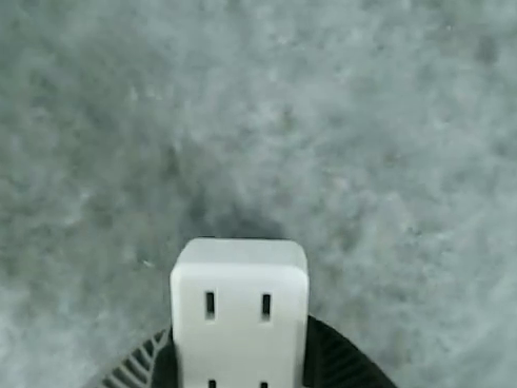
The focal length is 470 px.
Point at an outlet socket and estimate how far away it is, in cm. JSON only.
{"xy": [239, 286], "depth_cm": 10.2}
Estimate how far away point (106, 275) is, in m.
0.138
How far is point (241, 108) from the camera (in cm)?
12.1
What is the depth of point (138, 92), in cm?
12.1
